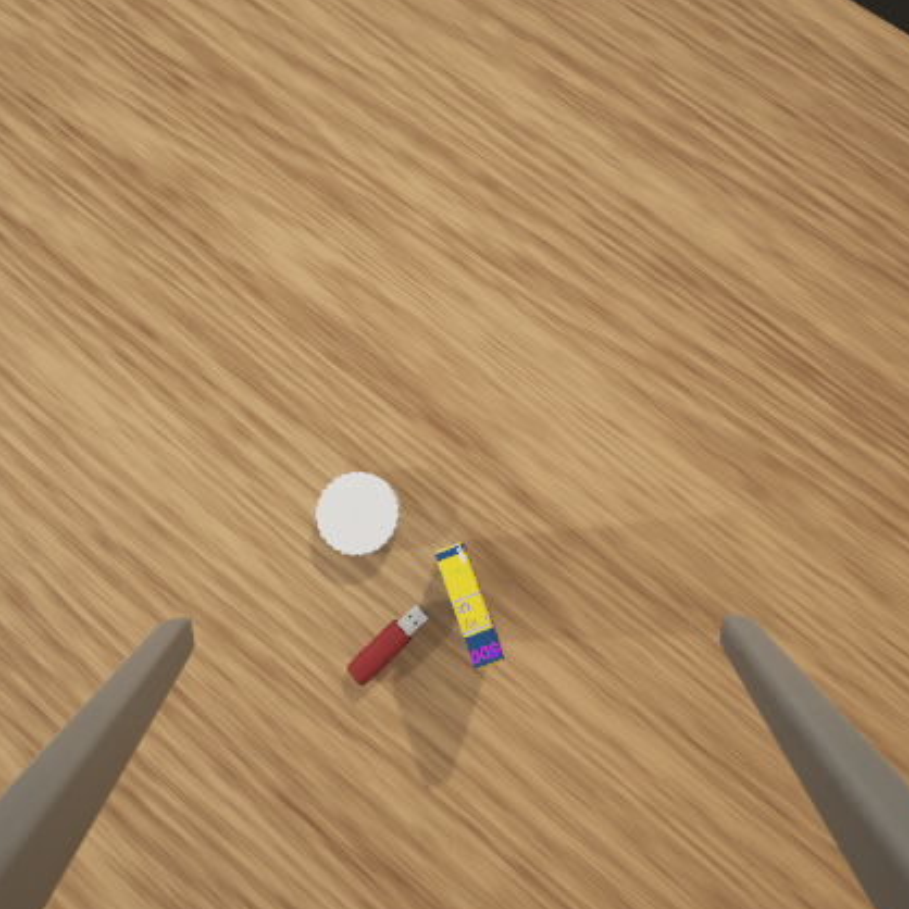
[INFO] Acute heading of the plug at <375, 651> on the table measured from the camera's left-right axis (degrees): 44 deg
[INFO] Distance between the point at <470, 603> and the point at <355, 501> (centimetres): 7.9 centimetres
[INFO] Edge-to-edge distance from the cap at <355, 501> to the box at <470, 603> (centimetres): 2.2 centimetres
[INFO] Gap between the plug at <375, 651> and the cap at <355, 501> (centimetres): 2.9 centimetres
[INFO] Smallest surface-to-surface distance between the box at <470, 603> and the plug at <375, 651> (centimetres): 1.5 centimetres
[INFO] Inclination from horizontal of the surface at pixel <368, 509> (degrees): 0 deg
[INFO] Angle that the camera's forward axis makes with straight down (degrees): 8 deg
